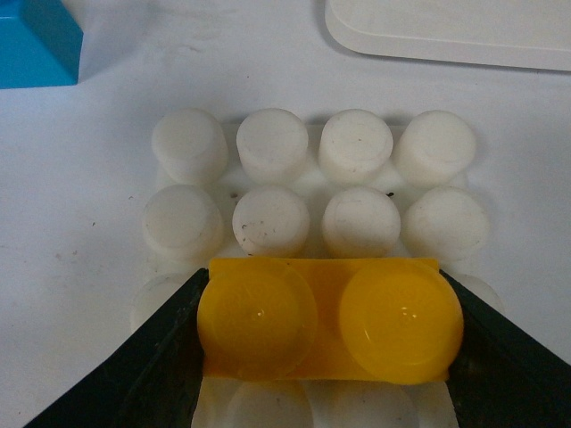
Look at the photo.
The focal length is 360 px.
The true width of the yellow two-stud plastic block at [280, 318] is 0.030 metres.
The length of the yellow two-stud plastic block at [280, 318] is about 0.058 metres.
